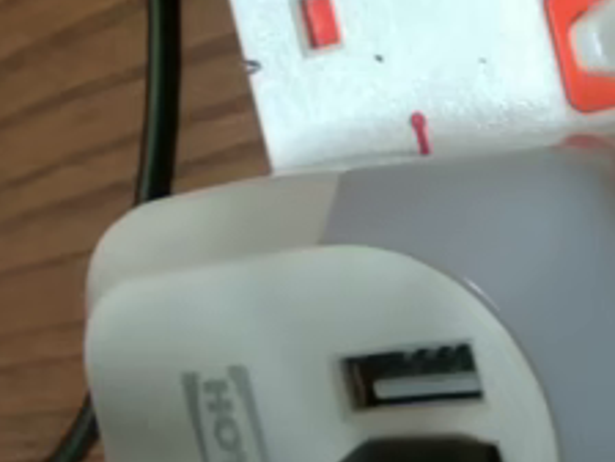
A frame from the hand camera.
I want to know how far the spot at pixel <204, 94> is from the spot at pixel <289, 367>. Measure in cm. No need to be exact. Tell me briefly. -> They're about 8 cm apart.
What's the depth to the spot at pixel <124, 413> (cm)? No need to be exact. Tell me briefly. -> I'd estimate 10 cm.
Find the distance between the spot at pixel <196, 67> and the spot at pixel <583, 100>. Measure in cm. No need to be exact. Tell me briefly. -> 8 cm
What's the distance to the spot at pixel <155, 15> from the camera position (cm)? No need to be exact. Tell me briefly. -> 15 cm or so.
